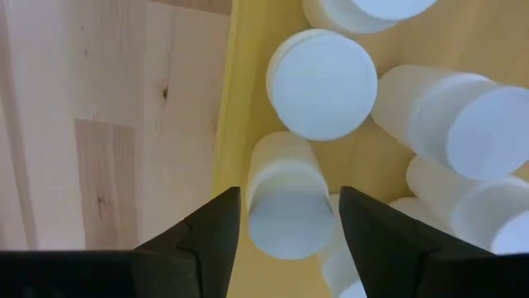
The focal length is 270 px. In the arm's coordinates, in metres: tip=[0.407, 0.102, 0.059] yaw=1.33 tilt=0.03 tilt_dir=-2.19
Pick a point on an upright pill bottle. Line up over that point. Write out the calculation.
Upright pill bottle: pixel (283, 208)
Going straight down, the gripper lands at: (291, 196)
Gap right in the picture ~ -0.003 m
Gap up in the picture ~ -0.004 m
Picture right, in the arm's axes = (cos(yaw), sin(yaw)) = (cos(1.33), sin(1.33)) = (0.238, 0.971)
Picture up, in the arm's axes = (-sin(yaw), cos(yaw)) = (-0.971, 0.238)
Move = gap right * picture right + gap up * picture up = -0.003 * (0.238, 0.971) + (-0.004) * (-0.971, 0.238) = (0.003, -0.004) m
New position = tip + move = (0.407, 0.102) + (0.003, -0.004) = (0.410, 0.098) m
Length of the move = sqrt(0.003**2 + (-0.004)**2) = 0.005 m
Lined up already (within 0.02 m)? 0.005 < 0.02, so yes
